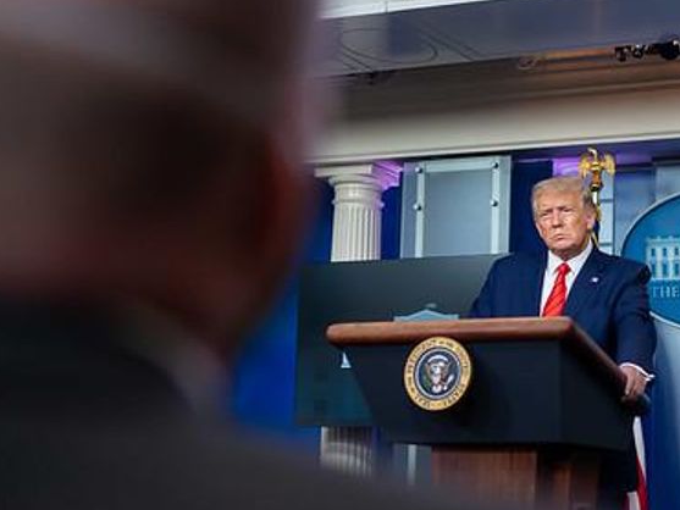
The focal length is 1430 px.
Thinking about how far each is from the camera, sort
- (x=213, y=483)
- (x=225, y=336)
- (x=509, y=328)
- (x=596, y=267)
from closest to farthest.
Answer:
(x=213, y=483) < (x=225, y=336) < (x=509, y=328) < (x=596, y=267)

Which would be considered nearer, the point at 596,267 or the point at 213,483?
the point at 213,483

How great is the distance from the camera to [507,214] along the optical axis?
22.6ft

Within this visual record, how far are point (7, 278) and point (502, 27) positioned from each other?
5.53 meters

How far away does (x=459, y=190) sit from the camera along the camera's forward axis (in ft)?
22.9

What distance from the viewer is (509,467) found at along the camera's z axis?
3.10 meters

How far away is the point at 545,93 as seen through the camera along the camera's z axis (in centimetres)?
682

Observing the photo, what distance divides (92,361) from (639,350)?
3.90m

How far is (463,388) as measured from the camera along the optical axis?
10.3 ft

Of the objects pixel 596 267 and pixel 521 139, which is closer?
pixel 596 267

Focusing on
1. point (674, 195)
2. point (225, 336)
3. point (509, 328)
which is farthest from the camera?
point (674, 195)

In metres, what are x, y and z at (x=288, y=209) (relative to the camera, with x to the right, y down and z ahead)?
(-0.02, -0.02, 0.58)

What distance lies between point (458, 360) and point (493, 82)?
3970 mm

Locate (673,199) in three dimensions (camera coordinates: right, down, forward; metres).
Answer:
(1.54, -0.26, 6.55)

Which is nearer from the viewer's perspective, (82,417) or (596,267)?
(82,417)

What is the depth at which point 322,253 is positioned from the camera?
24.8 ft

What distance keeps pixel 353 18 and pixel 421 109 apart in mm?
1206

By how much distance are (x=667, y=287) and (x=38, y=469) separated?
6137mm

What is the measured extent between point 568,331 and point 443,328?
0.31m

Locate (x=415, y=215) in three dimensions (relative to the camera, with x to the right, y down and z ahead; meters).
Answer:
(0.38, -0.20, 7.08)

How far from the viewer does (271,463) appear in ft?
1.62

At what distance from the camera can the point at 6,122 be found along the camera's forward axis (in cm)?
53

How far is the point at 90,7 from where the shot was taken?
20.8 inches
